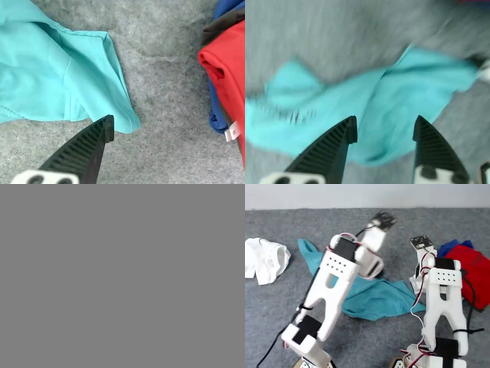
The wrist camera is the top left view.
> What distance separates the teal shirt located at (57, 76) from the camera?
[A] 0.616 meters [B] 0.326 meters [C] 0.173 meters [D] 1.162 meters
[C] 0.173 meters
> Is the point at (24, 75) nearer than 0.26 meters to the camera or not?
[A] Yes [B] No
[A] Yes
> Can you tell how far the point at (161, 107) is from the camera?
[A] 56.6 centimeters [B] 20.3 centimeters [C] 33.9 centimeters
[B] 20.3 centimeters
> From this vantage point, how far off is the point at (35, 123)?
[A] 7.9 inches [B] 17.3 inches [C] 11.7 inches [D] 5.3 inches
[A] 7.9 inches
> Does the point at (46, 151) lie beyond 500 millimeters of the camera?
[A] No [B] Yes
[A] No
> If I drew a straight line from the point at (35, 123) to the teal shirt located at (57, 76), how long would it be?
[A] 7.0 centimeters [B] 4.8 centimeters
[A] 7.0 centimeters
